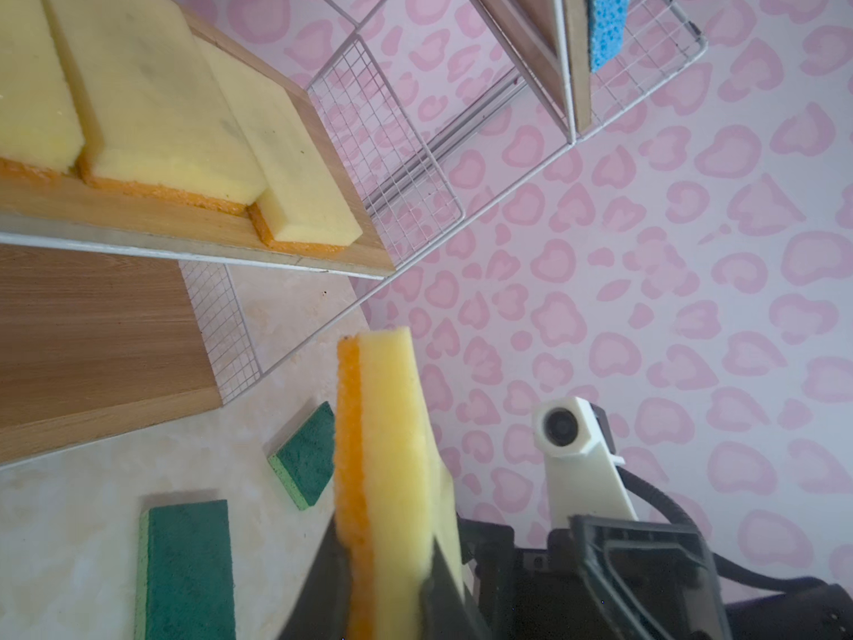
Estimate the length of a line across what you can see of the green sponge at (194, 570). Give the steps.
True size ≈ 7.2 cm
Endpoints: (138, 570), (231, 570)
Size in the image = 231 - 138 = 93 px
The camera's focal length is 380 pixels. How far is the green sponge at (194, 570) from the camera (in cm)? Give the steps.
Depth = focal length × true size / size in the image = 380 × 7.2 / 93 = 29.4 cm
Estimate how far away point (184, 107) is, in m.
0.16
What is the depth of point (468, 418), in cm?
71.9
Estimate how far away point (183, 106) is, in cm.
16.0
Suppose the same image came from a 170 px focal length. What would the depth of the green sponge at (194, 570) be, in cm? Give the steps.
Depth = focal length × true size / size in the image = 170 × 7.2 / 93 = 13.2 cm
